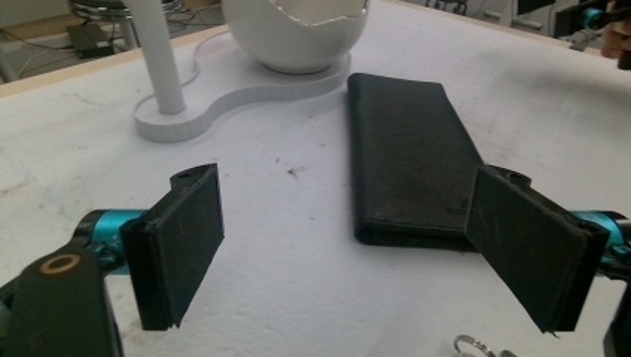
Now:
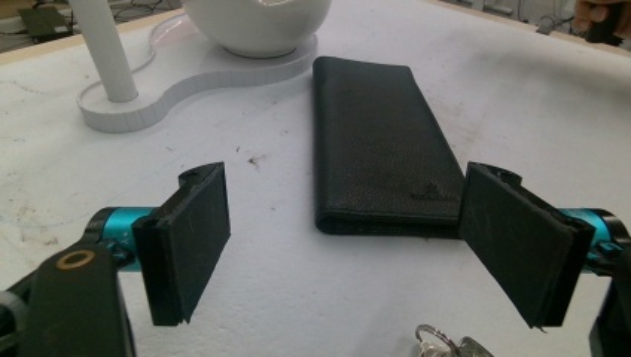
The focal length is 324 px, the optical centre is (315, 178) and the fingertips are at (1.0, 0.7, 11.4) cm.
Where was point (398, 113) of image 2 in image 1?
[431, 129]
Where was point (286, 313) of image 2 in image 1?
[327, 317]
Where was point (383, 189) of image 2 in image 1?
[419, 202]
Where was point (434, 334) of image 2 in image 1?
[474, 345]
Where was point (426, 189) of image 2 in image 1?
[461, 204]
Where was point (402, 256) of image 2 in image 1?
[438, 268]
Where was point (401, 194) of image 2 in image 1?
[437, 207]
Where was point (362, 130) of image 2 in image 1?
[397, 144]
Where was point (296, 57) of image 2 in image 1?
[331, 73]
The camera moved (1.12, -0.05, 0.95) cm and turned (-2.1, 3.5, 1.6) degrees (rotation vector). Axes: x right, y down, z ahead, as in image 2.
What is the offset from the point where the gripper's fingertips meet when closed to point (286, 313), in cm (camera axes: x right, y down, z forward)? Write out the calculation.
Same point in image 1: (327, 317)
Lens distortion: small
With the camera's turn undone = (327, 317) rotated by (2.1, -3.5, -1.6) degrees = (311, 303)
Shift in x = 311 - 286 = 25 px
Pixels from centre = 311 - 315 = -4 px
Depth = (focal length × move right - pixels from centre × move ahead) / shift = (324 × 1.12 - (-4) × 0.95) / 25 = (362.88 - (-3.8)) / 25 = 366.68 / 25 = 14.7 cm
Right of the camera = (x - centre x) × depth / focal length = (286 - 315) × 14.7 / 324 = -1.3 cm
Down from the camera = (y - centre y) × depth / focal length = (313 - 178) × 14.7 / 324 = 6.1 cm
Offset = (right, down, depth) - fingertips = (-1.3, 6.1, 14.7) - (1.0, 0.7, 11.4) = (-2.3, 5.4, 3.3) cm
Between the fingers? no
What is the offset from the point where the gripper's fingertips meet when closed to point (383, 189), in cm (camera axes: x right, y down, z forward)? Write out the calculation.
Same point in image 1: (419, 202)
Lens distortion: small
With the camera's turn undone = (419, 202) rotated by (2.1, -3.5, -1.6) degrees = (398, 187)
Shift in x = 398 - 383 = 15 px
Pixels from centre = 398 - 315 = 83 px
Depth = (focal length × move right - pixels from centre × move ahead) / shift = (324 × 1.12 - 83 × 0.95) / 15 = (362.88 - 78.85) / 15 = 284.03 / 15 = 18.9 cm
Right of the camera = (x - centre x) × depth / focal length = (383 - 315) × 18.9 / 324 = 4.0 cm
Down from the camera = (y - centre y) × depth / focal length = (189 - 178) × 18.9 / 324 = 0.6 cm
Offset = (right, down, depth) - fingertips = (4.0, 0.6, 18.9) - (1.0, 0.7, 11.4) = (3.0, -0.1, 7.5) cm
Between the fingers? no
